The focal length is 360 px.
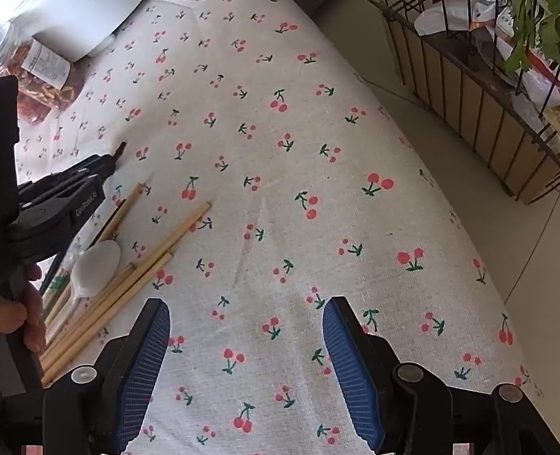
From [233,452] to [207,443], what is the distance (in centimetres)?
1.8

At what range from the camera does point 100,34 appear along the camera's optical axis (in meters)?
0.312

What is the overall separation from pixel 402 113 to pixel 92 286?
483 millimetres

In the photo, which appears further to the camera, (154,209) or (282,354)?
(154,209)

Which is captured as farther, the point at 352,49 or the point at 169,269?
the point at 352,49

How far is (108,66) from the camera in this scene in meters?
0.323

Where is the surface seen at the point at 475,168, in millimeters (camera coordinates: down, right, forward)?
(-81, 283, 452)

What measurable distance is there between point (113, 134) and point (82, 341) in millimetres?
180

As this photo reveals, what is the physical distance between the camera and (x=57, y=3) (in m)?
0.250

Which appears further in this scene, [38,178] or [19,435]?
[38,178]

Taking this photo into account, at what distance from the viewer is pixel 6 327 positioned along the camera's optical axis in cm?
14.3

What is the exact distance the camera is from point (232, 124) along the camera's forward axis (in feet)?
0.781

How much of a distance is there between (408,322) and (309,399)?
6.4 centimetres

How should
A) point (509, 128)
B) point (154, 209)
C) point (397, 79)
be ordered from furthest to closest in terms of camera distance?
point (397, 79) > point (509, 128) > point (154, 209)

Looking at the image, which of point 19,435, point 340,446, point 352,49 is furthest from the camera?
point 352,49

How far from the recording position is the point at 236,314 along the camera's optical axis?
20.1 centimetres

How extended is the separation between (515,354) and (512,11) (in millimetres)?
169

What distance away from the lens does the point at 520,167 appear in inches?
12.67

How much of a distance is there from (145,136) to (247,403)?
217mm

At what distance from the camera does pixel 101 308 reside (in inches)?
9.28

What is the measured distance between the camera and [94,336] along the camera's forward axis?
237 millimetres

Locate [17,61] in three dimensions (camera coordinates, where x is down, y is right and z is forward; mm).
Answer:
(-166, -260, 255)

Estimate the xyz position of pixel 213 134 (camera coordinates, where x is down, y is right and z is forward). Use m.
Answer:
(-0.066, -0.047, 0.244)
